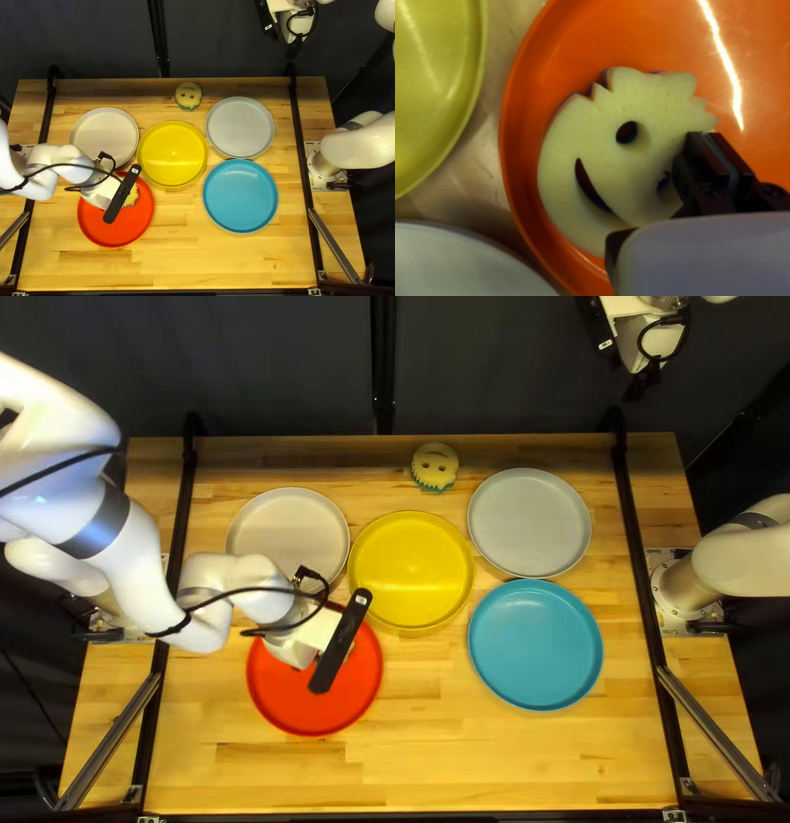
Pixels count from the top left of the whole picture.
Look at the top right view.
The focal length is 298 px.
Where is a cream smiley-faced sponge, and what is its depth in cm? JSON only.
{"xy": [644, 167], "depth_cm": 15.6}
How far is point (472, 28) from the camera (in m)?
0.161
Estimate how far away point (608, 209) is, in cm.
17.0
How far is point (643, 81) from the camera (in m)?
0.145
